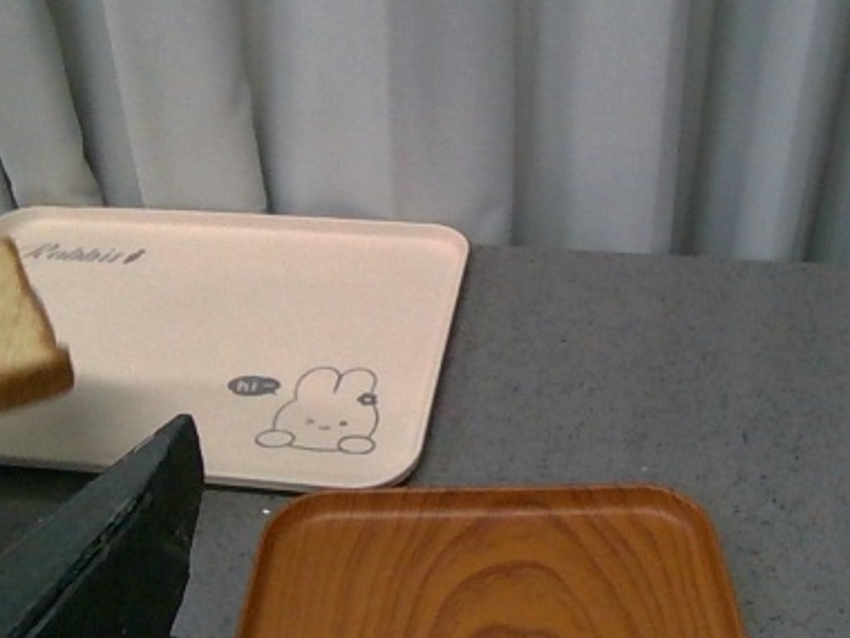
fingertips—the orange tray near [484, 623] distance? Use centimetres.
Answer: Looks like 34.1 centimetres.
